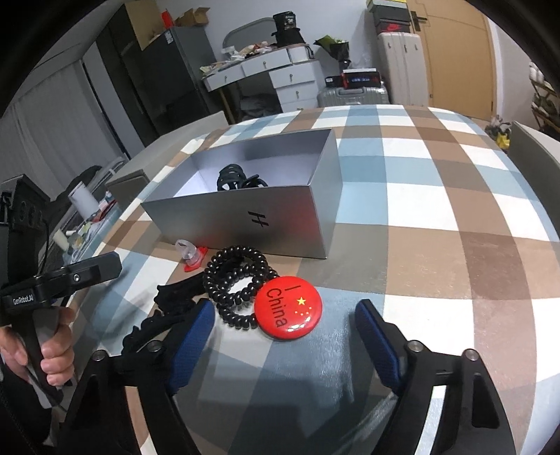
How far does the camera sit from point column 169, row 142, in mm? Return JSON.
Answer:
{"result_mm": 505}
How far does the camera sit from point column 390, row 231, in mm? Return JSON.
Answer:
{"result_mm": 156}
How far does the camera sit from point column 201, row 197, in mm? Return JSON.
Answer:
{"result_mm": 146}
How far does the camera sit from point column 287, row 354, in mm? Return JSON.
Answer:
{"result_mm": 117}
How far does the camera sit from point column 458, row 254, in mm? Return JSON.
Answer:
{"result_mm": 122}
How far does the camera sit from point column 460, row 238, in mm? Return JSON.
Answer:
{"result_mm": 130}
